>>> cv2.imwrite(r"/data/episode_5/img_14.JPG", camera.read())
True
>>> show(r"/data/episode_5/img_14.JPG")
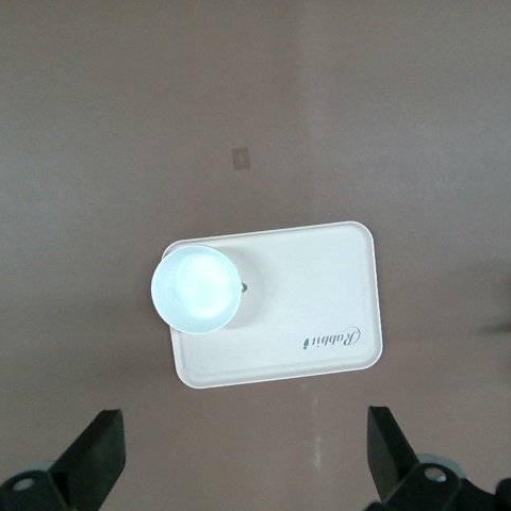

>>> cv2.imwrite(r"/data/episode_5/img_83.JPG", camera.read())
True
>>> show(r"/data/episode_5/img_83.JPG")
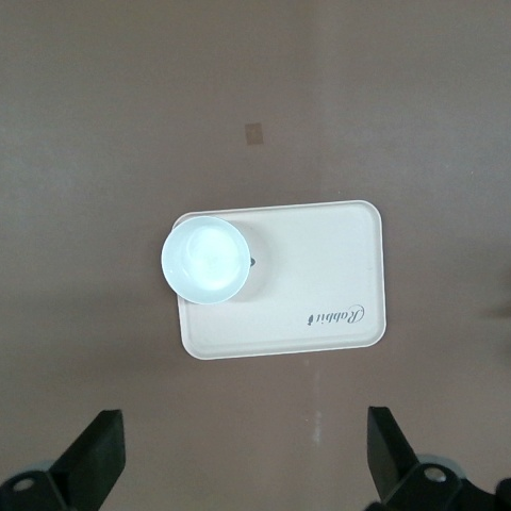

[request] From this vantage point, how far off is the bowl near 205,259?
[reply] 591 millimetres
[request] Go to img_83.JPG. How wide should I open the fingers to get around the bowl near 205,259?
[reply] 121 millimetres
